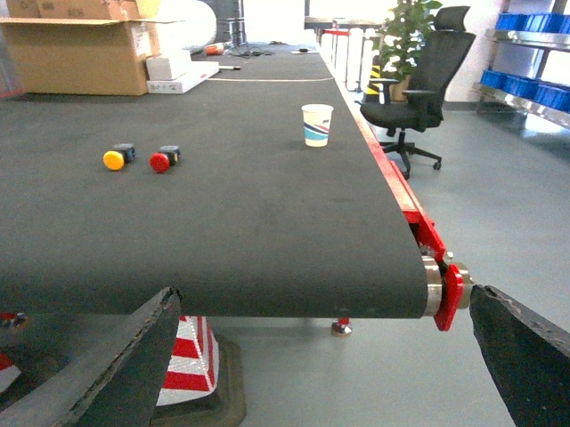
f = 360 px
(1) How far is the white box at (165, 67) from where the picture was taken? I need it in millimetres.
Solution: It's about 1341 mm away.
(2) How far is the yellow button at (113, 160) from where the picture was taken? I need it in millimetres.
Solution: It's about 728 mm away.
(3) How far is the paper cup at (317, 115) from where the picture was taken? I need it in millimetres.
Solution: It's about 841 mm away.
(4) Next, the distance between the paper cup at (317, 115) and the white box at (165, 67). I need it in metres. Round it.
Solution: ~0.80 m
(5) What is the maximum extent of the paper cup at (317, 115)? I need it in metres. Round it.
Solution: Estimated 0.10 m.
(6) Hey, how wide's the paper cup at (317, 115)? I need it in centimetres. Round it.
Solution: It measures about 6 cm.
